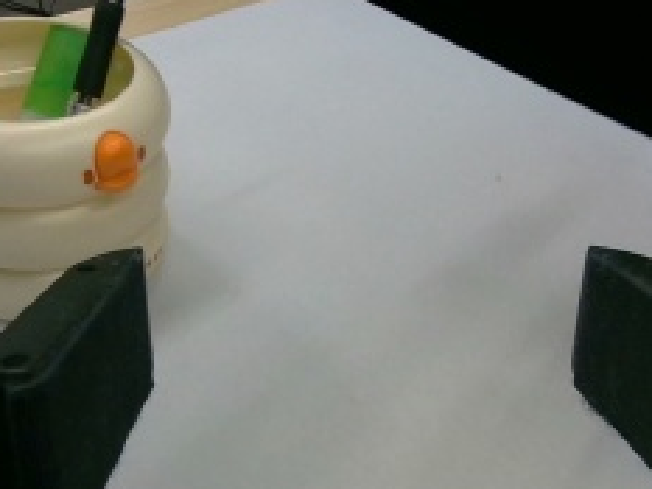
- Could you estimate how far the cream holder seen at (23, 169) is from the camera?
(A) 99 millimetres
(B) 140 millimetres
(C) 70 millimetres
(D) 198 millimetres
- D
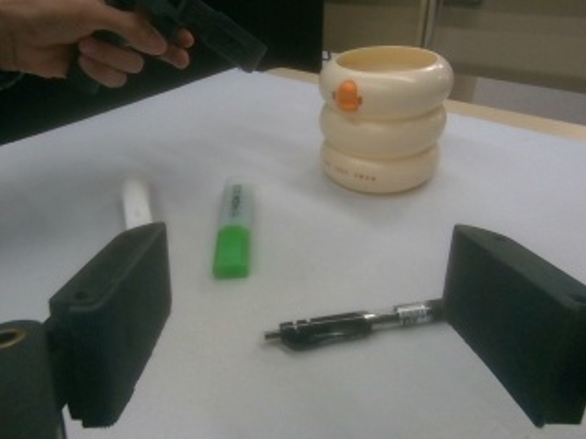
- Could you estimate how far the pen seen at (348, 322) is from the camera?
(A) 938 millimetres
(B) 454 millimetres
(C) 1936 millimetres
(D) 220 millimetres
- D
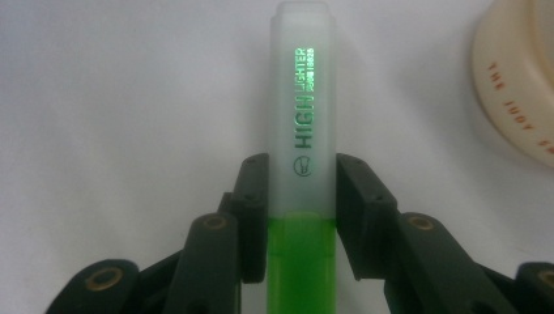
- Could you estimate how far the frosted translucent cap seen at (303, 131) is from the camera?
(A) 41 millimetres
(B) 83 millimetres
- B
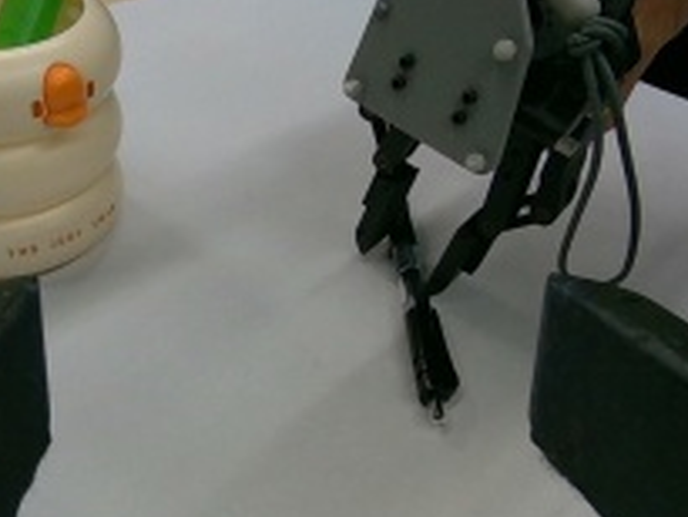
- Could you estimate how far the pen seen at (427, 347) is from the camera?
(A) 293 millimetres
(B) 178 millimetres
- A
